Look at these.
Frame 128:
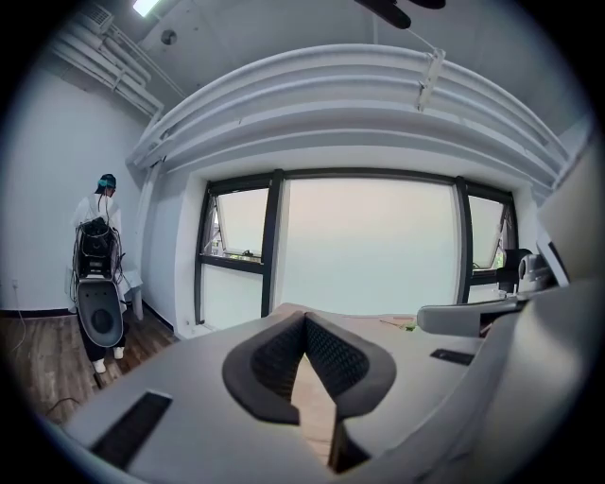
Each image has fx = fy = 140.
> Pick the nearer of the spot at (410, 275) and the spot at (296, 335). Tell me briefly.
The spot at (296, 335) is closer.
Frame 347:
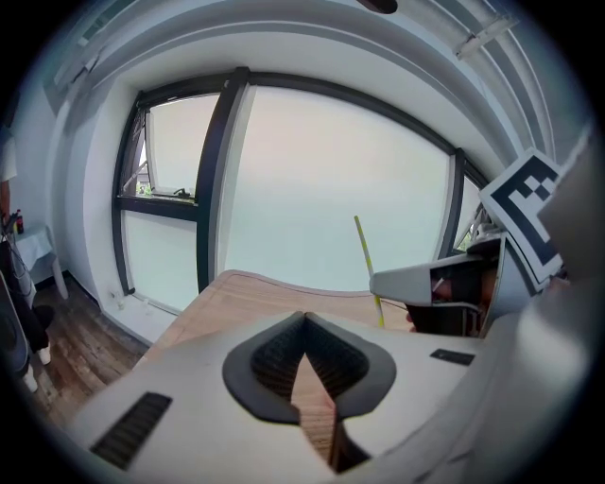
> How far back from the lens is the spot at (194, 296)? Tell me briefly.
It's roughly 31.8 inches from the lens.
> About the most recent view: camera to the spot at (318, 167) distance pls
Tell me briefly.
Close to 28.6 inches.
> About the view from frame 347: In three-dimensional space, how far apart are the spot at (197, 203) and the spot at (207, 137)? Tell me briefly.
I'd say 13.9 inches.
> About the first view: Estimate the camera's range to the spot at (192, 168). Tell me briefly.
That's 47.2 inches.
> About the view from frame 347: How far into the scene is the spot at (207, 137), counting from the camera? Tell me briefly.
The spot at (207, 137) sits about 22.1 inches away.
